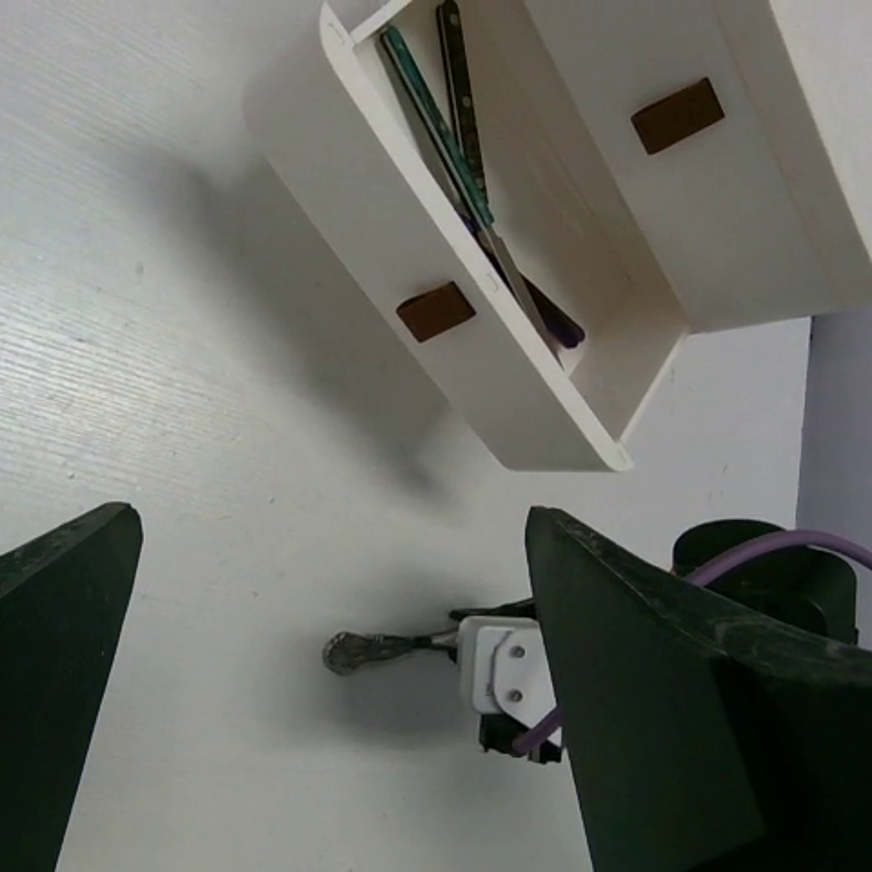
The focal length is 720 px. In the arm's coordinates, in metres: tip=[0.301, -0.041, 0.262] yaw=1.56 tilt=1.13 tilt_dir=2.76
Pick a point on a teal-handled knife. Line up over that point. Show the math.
Teal-handled knife: at (395, 46)
Spot straight below the gripper: (38, 526)
Offset right in the image ≈ 0.136 m
Offset up in the image ≈ 0.249 m
Image right, in the arm's axes = (cos(yaw), sin(yaw)) = (cos(1.56), sin(1.56)) = (0.011, 1.000)
Image up, in the arm's axes = (-sin(yaw), cos(yaw)) = (-1.000, 0.011)
Move = offset right × image right + offset up × image up = 0.136 × (0.011, 1.000) + 0.249 × (-1.000, 0.011) = (-0.248, 0.139) m
New position = tip + move = (0.301, -0.041) + (-0.248, 0.139) = (0.053, 0.098) m
Distance to move = √((-0.248)² + 0.139²) = 0.284 m
Lined up before the move (within 0.02 m)? 0.284 ≥ 0.02, so no
